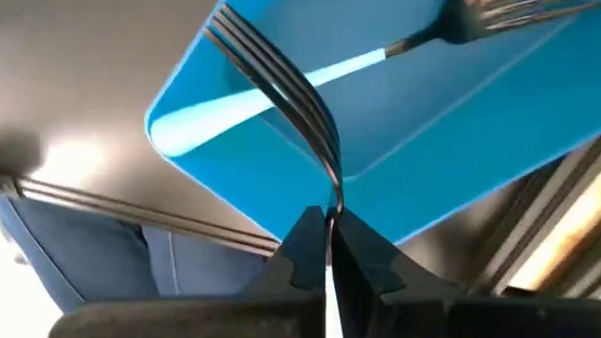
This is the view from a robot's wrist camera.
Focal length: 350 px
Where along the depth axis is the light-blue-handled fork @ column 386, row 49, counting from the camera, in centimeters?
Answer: 15
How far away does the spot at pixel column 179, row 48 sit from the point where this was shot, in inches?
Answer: 8
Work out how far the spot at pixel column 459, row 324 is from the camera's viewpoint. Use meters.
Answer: 0.04
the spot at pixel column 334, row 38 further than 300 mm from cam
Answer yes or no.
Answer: No.
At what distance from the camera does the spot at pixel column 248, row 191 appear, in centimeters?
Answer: 18
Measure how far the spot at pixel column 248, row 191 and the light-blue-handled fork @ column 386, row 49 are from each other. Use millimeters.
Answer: 95
